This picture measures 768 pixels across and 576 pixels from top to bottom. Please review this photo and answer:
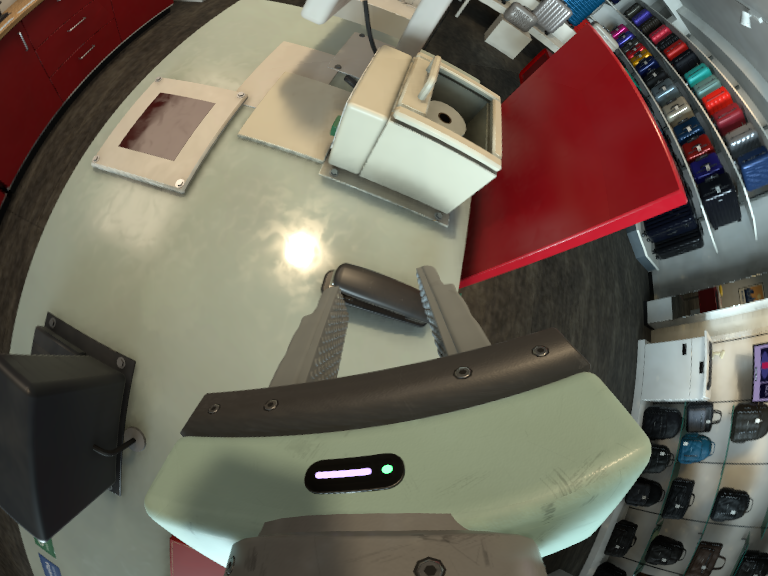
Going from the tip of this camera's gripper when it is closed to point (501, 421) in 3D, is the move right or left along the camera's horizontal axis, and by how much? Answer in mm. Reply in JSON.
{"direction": "right", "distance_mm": 24}

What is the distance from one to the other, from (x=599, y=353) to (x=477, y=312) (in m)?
1.400

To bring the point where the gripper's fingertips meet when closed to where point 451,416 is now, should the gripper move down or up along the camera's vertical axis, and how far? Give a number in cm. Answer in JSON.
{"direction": "down", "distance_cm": 2.2}

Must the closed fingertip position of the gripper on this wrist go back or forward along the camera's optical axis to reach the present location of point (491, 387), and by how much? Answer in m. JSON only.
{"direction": "back", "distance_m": 0.127}

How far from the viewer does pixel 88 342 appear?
229mm

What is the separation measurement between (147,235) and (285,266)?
198 millimetres

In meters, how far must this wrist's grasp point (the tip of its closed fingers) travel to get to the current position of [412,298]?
0.157

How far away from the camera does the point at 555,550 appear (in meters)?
0.043

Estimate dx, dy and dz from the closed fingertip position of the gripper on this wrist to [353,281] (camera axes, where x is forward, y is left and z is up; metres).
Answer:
(0.126, 0.031, 0.011)

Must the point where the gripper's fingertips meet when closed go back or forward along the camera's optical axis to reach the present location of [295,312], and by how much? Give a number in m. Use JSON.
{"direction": "forward", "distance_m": 0.155}

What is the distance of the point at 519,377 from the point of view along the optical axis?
0.059 m

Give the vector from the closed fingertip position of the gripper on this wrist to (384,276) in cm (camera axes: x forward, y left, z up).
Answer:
(14.2, -0.2, 1.7)

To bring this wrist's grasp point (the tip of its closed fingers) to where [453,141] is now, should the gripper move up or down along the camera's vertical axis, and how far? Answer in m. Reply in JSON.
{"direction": "up", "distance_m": 0.171}

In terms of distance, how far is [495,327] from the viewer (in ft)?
5.159

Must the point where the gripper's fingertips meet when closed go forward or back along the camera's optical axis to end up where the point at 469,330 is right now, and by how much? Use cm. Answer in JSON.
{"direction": "back", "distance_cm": 8.5}

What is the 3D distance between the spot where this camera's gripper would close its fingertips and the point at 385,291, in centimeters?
13.7

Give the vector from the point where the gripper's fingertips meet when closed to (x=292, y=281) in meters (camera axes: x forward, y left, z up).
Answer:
(0.161, 0.110, 0.012)

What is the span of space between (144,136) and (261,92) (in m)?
0.202

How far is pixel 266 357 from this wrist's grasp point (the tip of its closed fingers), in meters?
0.205

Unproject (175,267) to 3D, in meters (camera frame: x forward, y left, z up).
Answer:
(0.296, 0.257, 0.025)
